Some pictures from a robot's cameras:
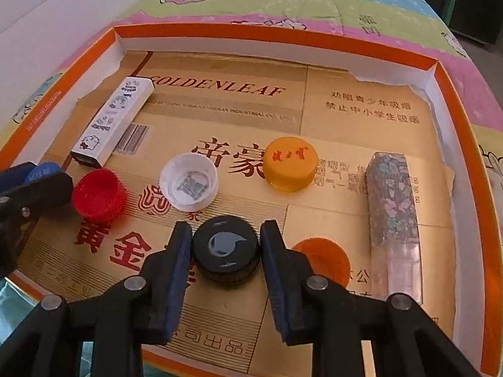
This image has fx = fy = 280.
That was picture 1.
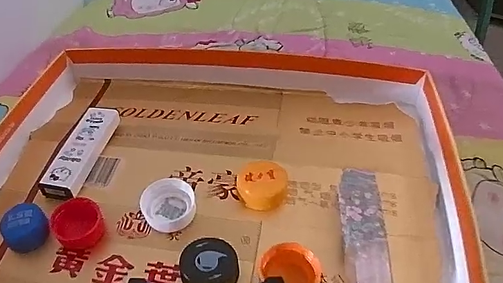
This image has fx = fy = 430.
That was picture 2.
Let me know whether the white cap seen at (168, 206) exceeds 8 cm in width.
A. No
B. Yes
A.
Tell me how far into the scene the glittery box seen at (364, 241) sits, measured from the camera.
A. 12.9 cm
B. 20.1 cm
B.
